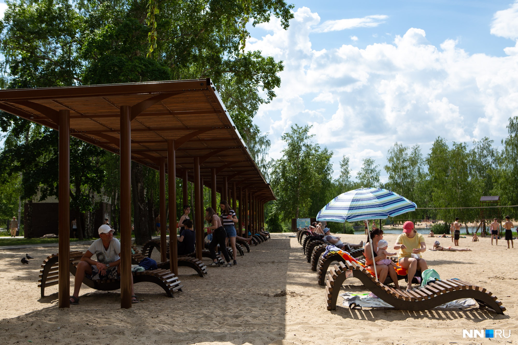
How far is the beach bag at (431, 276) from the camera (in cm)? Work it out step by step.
Endpoints: (420, 284), (440, 277)
Actual span ≈ 30.6 cm
Apparent span = sqrt((440 - 420)^2 + (284 - 277)^2) = 21 px
Focal length ≈ 440 px
Depth = focal length * actual span / apparent span = 440 * 30.6 / 21 = 641.1 cm
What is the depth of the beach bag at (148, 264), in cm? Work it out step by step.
Endpoints: (138, 264), (157, 264)
Actual span ≈ 31.3 cm
Apparent span = 157 - 138 = 19 px
Depth = focal length * actual span / apparent span = 440 * 31.3 / 19 = 724.8 cm
